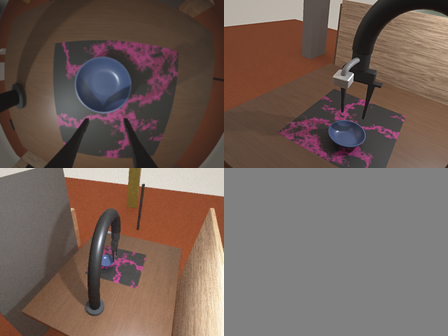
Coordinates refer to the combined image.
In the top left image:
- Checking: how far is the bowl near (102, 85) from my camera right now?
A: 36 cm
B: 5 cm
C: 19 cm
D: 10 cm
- C
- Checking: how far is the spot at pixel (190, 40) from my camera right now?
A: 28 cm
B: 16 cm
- B
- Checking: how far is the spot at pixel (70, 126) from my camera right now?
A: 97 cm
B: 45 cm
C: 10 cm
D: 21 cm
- D
